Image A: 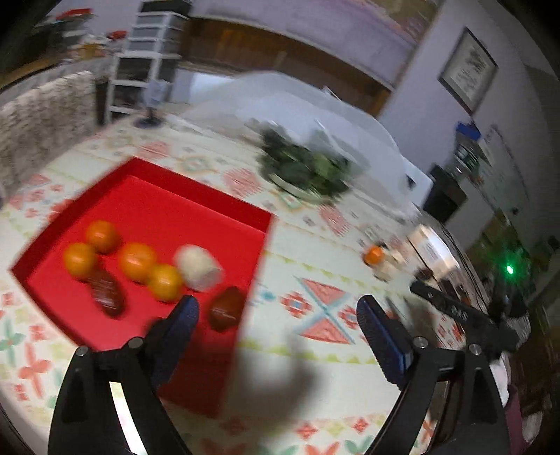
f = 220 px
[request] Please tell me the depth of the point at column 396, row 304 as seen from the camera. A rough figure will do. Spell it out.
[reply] Thirty centimetres.
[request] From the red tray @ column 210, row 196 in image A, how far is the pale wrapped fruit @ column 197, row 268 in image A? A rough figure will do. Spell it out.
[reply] Twelve centimetres.
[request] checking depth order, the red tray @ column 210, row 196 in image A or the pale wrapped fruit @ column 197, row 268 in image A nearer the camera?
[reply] The pale wrapped fruit.
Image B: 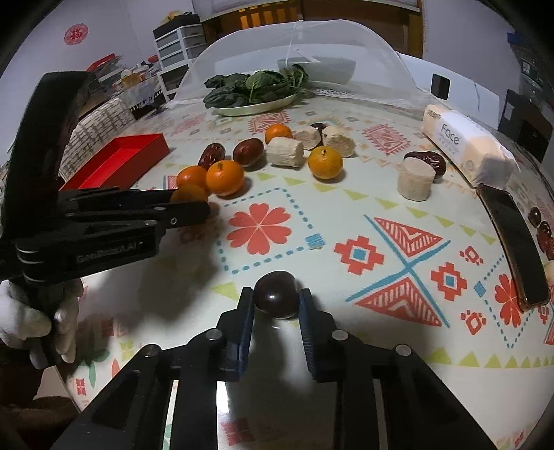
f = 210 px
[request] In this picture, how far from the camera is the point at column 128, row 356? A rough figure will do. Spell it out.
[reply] Eleven centimetres.
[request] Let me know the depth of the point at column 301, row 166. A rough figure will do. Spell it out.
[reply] Twenty-two centimetres.
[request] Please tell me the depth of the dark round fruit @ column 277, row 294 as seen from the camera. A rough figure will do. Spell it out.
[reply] Eleven centimetres.
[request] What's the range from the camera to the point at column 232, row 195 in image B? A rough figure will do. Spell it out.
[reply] Twenty centimetres.
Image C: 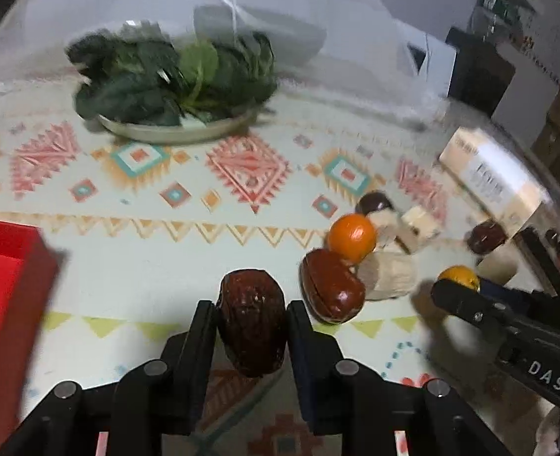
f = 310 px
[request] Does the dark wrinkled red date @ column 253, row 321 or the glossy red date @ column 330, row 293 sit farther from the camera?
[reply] The glossy red date.
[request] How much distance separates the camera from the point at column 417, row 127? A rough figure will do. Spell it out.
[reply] Forty-one centimetres.
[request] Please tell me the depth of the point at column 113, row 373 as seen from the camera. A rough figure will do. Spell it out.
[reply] Twelve centimetres.
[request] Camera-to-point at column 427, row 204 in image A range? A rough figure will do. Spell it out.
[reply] One hundred thirty-six centimetres.
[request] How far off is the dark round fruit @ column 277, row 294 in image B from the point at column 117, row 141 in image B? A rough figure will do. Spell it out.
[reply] Fifty-one centimetres.
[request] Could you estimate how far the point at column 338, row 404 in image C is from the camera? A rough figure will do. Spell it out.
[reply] Seven centimetres.
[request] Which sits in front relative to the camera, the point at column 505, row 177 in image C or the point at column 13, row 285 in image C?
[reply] The point at column 13, row 285 in image C.
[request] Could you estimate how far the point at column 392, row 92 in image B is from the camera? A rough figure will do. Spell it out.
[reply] Twenty-eight centimetres.
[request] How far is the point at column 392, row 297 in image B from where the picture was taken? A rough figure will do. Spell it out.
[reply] Twelve centimetres.
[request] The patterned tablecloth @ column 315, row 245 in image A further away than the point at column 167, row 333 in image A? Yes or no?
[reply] Yes.
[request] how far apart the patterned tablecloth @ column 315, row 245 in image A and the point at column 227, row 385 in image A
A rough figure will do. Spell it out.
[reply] Twenty-three centimetres.
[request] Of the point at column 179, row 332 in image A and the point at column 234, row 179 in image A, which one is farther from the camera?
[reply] The point at column 234, row 179 in image A.
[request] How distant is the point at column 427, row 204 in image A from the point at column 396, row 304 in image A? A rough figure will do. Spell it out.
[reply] One hundred forty-eight centimetres.
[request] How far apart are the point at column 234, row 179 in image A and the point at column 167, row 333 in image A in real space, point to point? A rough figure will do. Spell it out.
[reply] Thirty-two centimetres.
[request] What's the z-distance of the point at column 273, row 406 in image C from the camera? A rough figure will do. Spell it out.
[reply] Thirteen centimetres.
